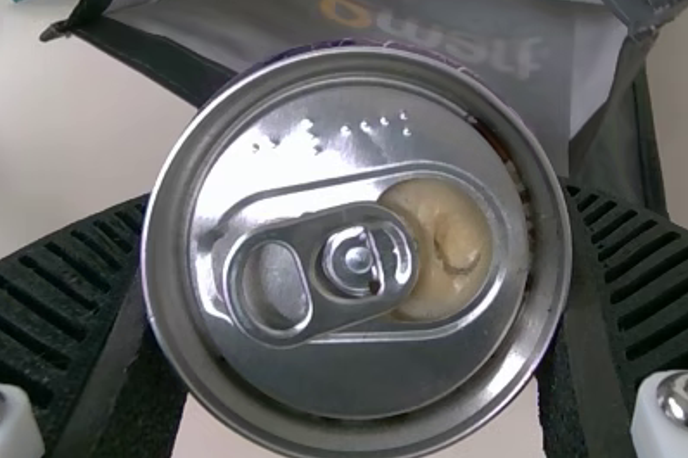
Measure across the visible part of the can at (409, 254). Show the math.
Real span ≈ 5.6 cm
Edges: (142, 254), (569, 254)
Span in the image = 569 - 142 = 427 px
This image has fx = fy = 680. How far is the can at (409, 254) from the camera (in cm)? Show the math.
Depth = focal length × real span / span in the image = 680 × 5.6 / 427 = 8.9 cm
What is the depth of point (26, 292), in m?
0.086
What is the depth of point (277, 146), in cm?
8.9
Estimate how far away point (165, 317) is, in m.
0.086
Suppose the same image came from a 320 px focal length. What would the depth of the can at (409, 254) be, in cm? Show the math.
Depth = focal length × real span / span in the image = 320 × 5.6 / 427 = 4.2 cm
